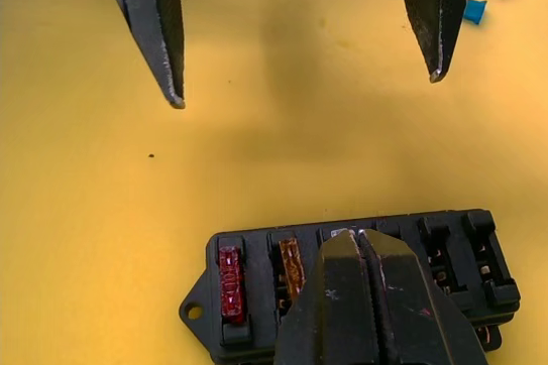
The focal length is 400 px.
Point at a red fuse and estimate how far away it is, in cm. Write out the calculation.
Location: (232, 278)
Edges: (229, 246), (233, 322)
Apparent size = √((233 - 229)² + (322 - 246)²) = 76 px
True size ≈ 2.1 cm
Depth = focal length · true size / apparent size = 400 · 2.1 / 76 = 11.1 cm
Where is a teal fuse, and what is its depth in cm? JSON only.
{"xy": [474, 11], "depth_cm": 19.8}
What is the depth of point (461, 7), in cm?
10.2
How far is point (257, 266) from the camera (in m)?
0.111
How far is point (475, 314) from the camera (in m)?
0.110
